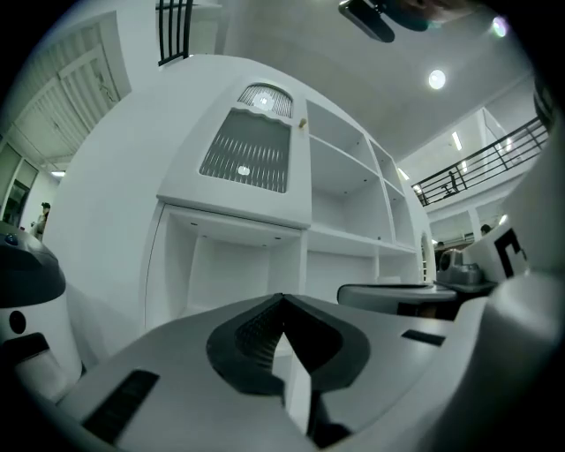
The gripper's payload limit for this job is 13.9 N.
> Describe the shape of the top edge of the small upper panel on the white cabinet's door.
Arched, curved
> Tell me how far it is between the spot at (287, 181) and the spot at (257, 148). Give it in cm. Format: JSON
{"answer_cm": 11.0}
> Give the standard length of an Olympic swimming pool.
50 metres
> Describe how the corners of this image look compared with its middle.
Dark, with heavy vignetting
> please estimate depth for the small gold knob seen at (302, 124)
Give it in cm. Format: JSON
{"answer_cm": 34.6}
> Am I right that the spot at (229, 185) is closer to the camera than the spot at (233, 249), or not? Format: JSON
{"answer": true}
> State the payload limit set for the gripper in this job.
The gripper's payload limit is 13.9 N.
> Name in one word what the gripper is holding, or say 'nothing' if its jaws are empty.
Nothing
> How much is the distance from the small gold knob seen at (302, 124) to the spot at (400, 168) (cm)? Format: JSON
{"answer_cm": 619.9}
